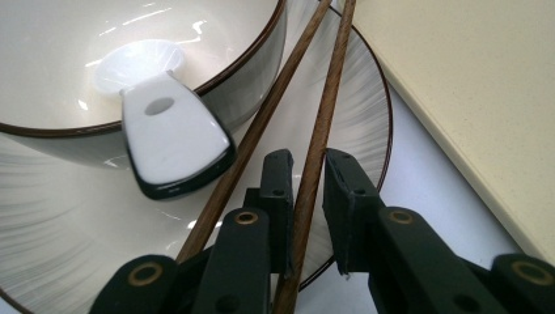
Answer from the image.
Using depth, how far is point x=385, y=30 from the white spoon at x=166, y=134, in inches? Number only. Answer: 6.6
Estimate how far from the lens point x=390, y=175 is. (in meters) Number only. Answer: 0.139
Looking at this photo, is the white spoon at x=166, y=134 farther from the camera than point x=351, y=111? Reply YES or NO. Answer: NO
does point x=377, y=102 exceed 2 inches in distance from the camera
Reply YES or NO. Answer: YES
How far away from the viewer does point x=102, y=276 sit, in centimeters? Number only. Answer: 11.5
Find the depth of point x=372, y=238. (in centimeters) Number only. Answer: 7.1
